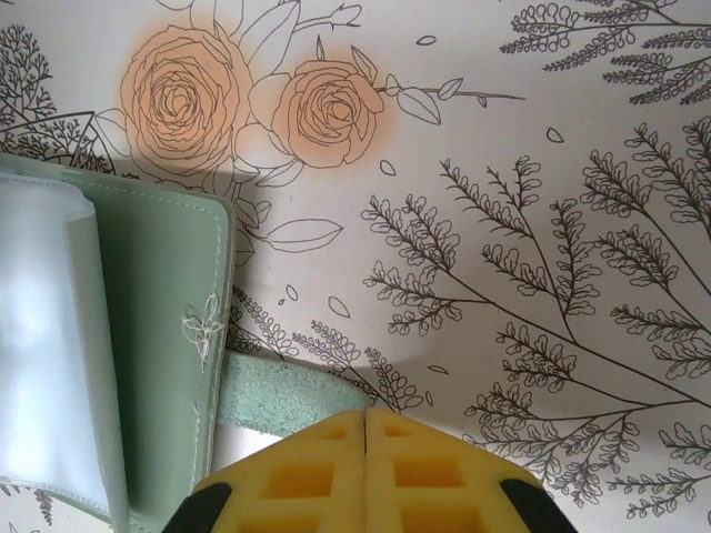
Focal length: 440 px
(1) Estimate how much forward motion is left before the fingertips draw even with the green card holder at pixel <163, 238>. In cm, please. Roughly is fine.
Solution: 4 centimetres
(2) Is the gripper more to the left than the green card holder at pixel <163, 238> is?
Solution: no
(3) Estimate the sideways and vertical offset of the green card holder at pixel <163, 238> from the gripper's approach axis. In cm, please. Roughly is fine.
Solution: left by 5 centimetres, up by 3 centimetres
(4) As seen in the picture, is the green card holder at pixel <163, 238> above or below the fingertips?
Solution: above
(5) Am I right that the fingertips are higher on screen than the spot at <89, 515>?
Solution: yes
